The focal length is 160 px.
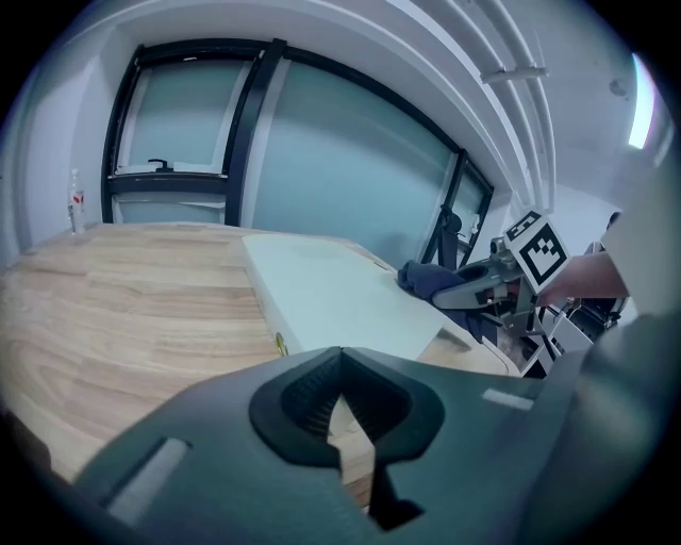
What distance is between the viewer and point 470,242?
70.99 inches

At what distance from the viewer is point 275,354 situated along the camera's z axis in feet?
0.514

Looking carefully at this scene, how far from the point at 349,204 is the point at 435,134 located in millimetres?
1031

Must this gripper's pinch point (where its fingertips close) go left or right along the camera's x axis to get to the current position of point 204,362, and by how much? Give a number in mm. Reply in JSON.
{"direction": "left", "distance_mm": 144}

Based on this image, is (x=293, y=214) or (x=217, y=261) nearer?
(x=217, y=261)

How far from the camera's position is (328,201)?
3.313ft

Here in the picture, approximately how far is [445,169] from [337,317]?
5.796 ft

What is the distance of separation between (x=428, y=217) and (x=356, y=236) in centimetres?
78.0

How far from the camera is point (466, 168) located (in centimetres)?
124.6

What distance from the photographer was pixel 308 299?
0.522 feet

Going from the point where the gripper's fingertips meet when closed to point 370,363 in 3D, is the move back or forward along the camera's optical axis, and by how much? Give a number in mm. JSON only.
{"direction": "back", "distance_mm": 28}

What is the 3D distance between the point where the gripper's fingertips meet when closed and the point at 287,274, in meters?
0.120

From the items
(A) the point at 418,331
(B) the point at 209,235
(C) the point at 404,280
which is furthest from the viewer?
(B) the point at 209,235

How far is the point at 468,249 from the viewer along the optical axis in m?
1.857

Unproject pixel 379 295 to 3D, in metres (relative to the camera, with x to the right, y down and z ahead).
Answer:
(0.049, 0.034, 0.201)

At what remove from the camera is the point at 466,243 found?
70.29 inches

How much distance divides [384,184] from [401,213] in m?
0.297

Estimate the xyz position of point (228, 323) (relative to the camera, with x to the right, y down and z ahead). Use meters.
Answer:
(-0.142, 0.069, 0.174)

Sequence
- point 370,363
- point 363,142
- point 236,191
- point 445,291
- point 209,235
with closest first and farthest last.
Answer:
point 370,363 → point 445,291 → point 209,235 → point 236,191 → point 363,142

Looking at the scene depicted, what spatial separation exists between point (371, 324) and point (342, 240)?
65.2cm

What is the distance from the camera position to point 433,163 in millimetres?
1151

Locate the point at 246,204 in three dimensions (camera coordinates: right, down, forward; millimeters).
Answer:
(-549, -375, 824)

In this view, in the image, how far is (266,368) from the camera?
0.236ft

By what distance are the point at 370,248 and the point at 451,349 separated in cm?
112.2

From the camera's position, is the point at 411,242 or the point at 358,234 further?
the point at 411,242

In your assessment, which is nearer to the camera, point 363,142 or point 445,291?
point 445,291

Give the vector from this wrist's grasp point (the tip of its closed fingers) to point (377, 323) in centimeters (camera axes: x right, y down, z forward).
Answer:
(2.8, 0.0, 4.3)
